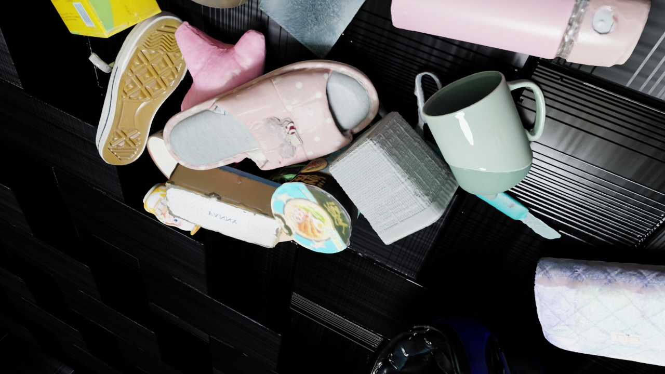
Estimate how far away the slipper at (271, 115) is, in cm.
56.3
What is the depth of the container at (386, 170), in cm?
54.7
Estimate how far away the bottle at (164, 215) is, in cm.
87.1
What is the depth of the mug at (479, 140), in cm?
48.9
